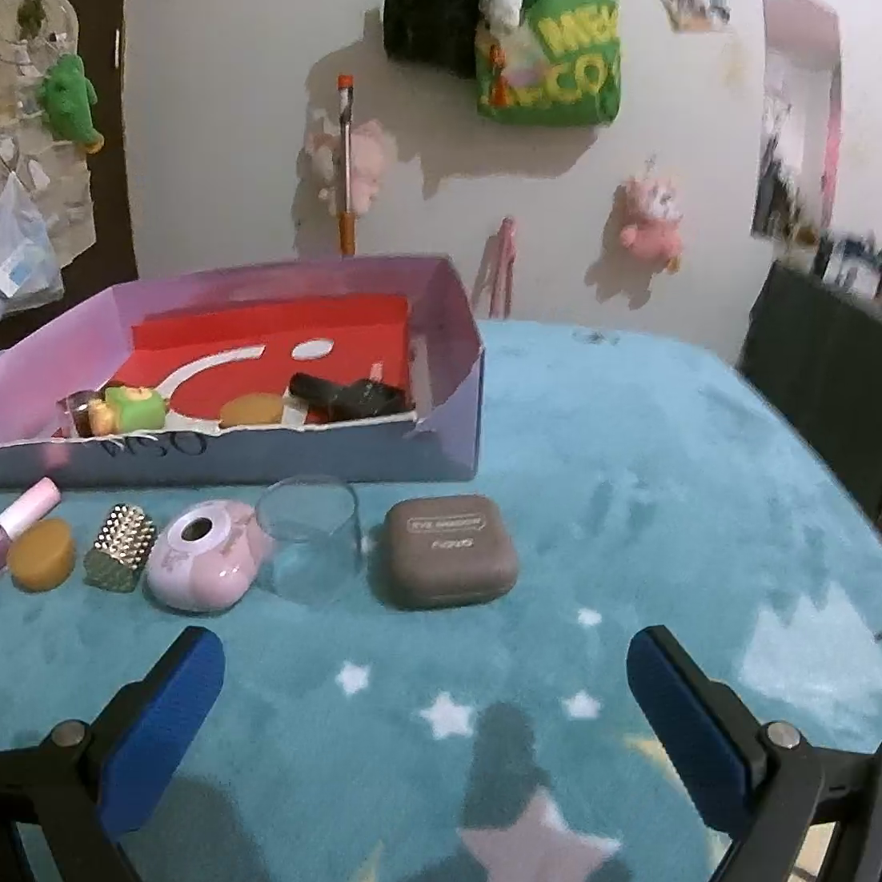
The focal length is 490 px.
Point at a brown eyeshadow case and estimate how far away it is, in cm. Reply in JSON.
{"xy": [451, 554], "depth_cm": 17.6}
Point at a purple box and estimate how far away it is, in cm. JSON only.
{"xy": [6, 409], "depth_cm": 24.4}
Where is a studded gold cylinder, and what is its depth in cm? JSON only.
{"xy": [122, 547], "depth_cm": 17.2}
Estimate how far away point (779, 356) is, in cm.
103.7
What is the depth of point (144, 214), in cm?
109.3
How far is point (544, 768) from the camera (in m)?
0.127
